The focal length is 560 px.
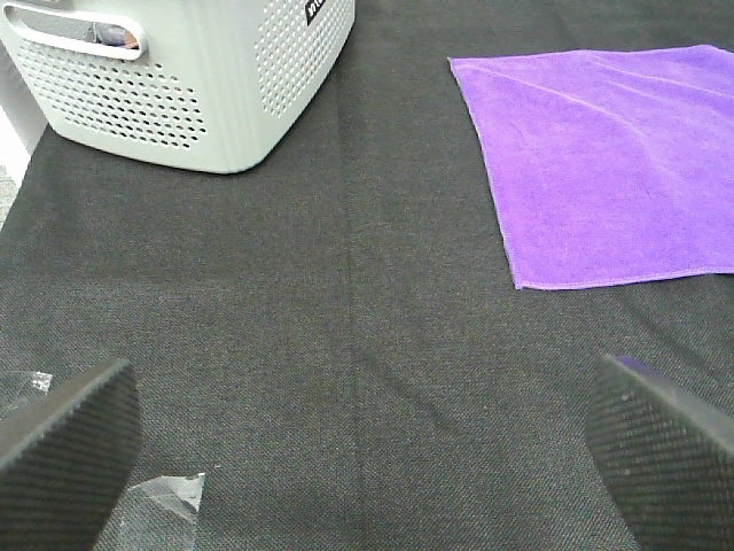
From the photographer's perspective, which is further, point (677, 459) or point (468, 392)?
point (468, 392)

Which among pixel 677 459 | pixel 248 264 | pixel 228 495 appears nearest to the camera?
pixel 677 459

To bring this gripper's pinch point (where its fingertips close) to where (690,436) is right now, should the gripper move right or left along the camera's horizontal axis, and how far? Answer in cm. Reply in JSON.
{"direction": "right", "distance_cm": 5.1}

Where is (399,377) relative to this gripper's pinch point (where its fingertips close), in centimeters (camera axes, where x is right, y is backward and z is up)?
(2.5, -28.4, -5.9)

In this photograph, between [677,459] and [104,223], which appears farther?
[104,223]

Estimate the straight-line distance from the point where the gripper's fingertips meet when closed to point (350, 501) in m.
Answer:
0.261

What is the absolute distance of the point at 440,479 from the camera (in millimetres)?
359

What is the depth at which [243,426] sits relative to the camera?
0.383m

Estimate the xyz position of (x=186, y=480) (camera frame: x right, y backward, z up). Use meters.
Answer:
(-0.113, -0.361, -0.145)

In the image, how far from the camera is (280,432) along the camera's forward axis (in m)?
0.380

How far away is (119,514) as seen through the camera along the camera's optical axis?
0.348 metres

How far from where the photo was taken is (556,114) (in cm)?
60.1

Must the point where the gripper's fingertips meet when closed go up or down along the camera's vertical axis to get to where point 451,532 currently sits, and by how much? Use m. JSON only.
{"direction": "down", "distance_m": 0.135}

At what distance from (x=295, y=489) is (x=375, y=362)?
4.04 inches

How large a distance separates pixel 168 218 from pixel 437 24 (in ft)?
1.420

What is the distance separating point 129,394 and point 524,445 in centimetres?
31.5

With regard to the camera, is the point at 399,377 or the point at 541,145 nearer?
the point at 399,377

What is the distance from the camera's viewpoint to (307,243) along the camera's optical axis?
1.601 ft

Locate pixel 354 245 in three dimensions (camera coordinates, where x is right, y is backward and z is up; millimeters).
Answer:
(-8, -487, 5)

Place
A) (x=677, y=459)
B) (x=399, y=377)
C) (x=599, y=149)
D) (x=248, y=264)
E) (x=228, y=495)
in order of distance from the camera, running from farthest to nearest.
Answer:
(x=599, y=149), (x=248, y=264), (x=399, y=377), (x=228, y=495), (x=677, y=459)

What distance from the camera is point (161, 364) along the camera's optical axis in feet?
1.362

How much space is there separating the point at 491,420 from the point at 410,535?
0.300 ft

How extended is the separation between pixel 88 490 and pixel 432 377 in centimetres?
32.3

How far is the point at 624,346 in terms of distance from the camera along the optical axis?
16.52 inches

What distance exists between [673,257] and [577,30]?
0.369m

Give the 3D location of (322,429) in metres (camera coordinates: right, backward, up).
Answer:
(-0.028, -0.381, -0.120)

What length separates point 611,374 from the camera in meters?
0.112
